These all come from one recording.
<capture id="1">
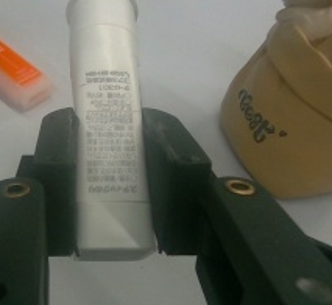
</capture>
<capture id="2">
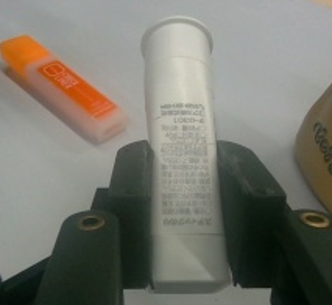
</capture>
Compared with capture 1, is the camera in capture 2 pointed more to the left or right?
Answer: left
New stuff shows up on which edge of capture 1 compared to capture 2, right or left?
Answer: right
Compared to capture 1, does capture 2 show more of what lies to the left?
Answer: yes
